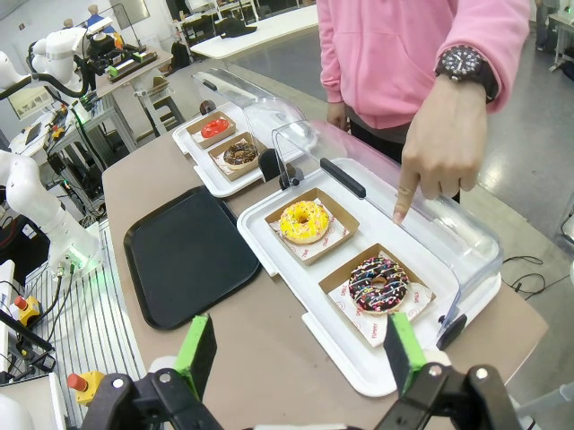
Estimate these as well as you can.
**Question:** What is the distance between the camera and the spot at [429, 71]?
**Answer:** 51.3 centimetres

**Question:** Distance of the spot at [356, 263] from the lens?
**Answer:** 52.9 centimetres

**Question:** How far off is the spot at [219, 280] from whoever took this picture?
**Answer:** 60.4 centimetres

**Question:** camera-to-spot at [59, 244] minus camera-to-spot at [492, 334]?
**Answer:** 43.4 centimetres

